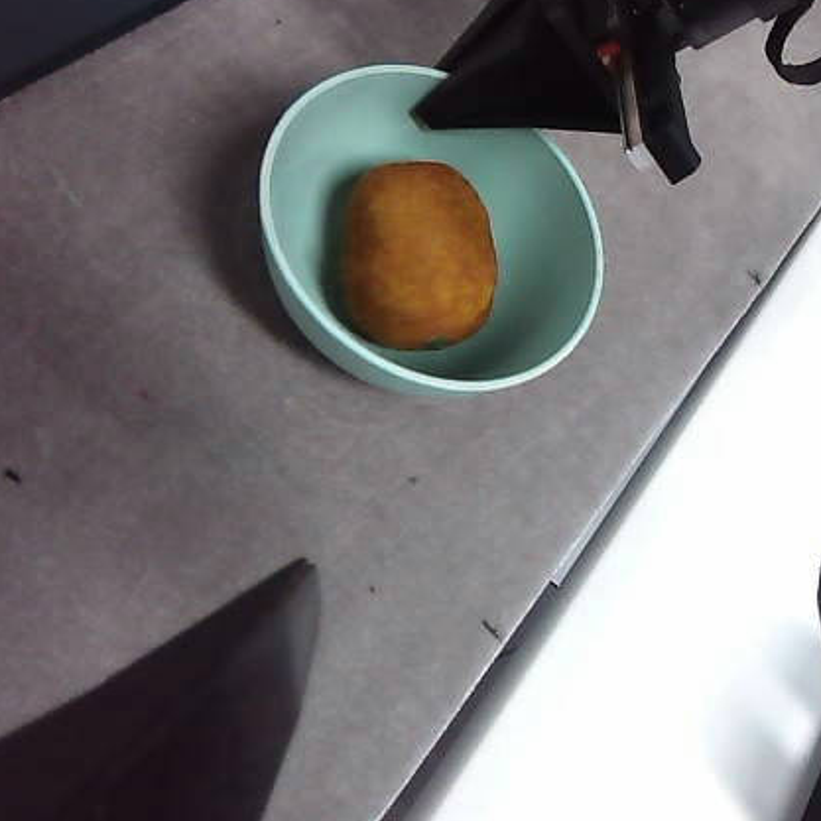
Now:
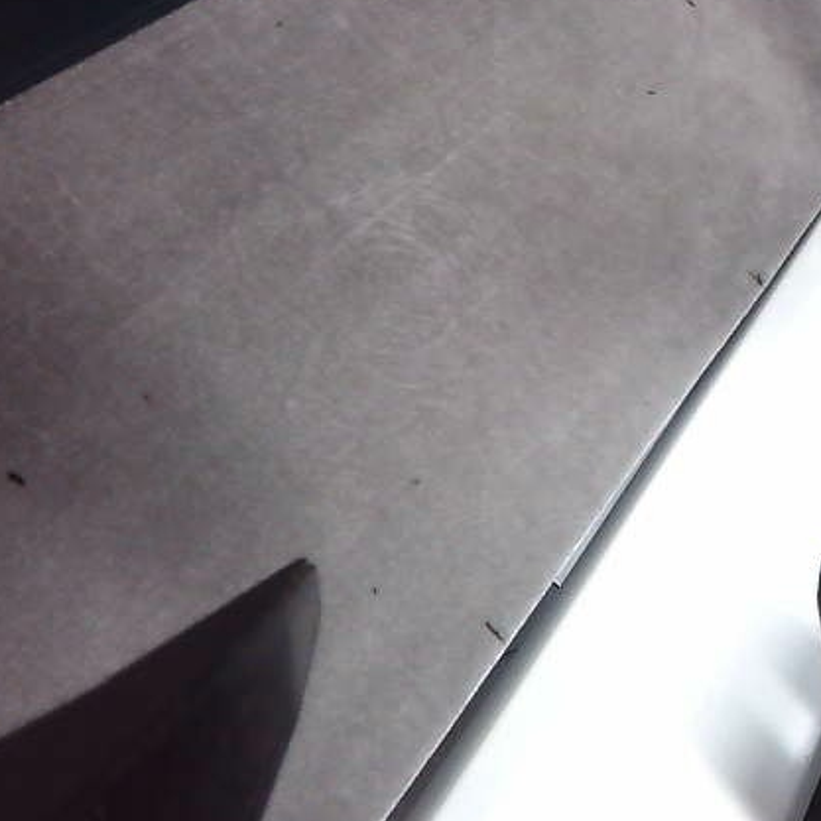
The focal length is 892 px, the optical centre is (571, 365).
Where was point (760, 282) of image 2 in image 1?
[759, 281]
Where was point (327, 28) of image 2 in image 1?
[326, 27]
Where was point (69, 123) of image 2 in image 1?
[68, 121]
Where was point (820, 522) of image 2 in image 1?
[818, 522]
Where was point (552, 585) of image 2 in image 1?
[549, 584]
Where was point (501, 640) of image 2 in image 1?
[498, 639]
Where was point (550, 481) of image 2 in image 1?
[548, 480]
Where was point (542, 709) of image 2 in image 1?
[540, 708]
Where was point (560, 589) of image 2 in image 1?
[558, 588]
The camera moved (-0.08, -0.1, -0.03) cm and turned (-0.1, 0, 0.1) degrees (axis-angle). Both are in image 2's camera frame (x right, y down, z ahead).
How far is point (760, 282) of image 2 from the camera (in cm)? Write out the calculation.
Same point in image 1: (759, 281)
Lens distortion: small
With the camera's turn undone = (759, 281) rotated by (0.1, 0, -0.1) degrees = (759, 279)
Parallax in y = 279 - 282 = -3 px, too small to triangulate
Estimated depth: about 44.3 cm
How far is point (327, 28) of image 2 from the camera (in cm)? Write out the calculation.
Same point in image 1: (326, 27)
Lens distortion: small
With the camera's turn undone = (326, 27) rotated by (0.1, 0, -0.1) degrees = (325, 26)
Parallax in x = 325 - 327 = -2 px, too small to triangulate
Estimated depth: about 36.7 cm
